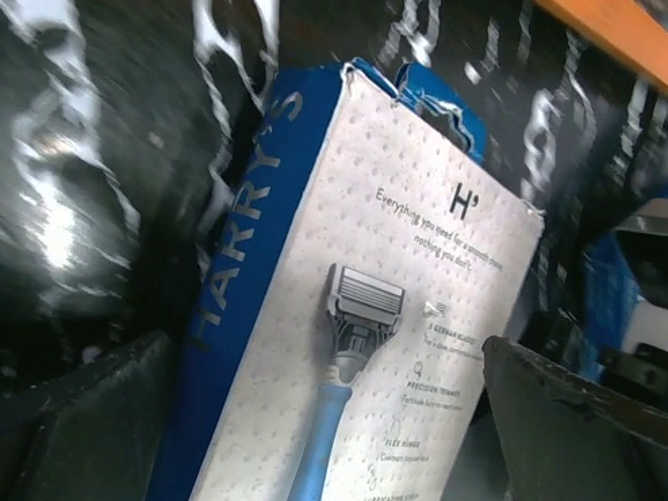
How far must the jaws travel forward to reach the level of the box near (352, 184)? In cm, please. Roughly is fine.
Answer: 2 cm
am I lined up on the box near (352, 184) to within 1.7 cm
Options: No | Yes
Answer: No
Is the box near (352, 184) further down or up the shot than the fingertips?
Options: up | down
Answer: up
